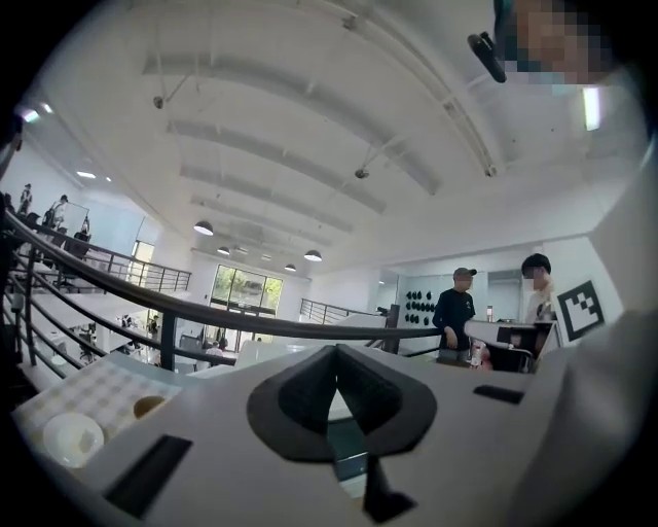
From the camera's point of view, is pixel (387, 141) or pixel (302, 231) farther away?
pixel (302, 231)
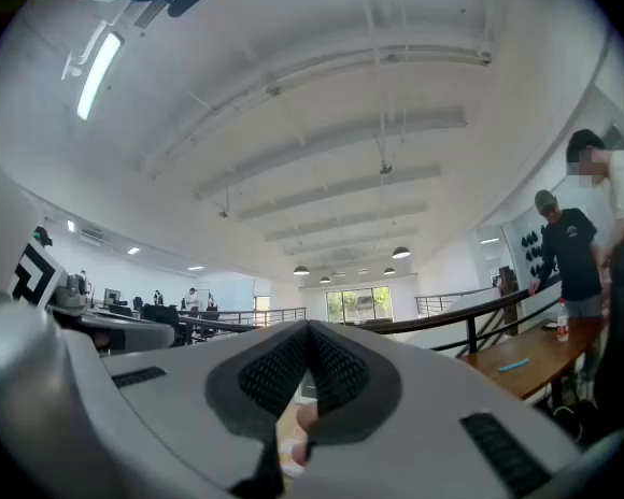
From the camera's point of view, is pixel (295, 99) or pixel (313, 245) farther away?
pixel (313, 245)
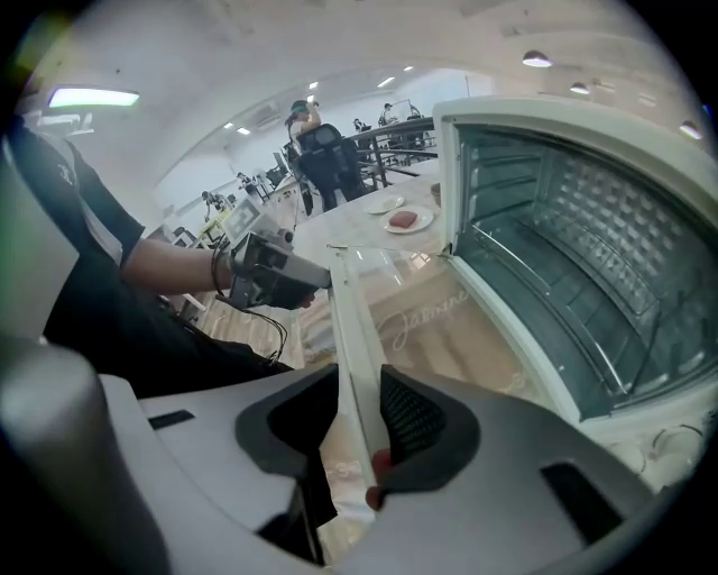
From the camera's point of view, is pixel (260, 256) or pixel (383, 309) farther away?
pixel (383, 309)
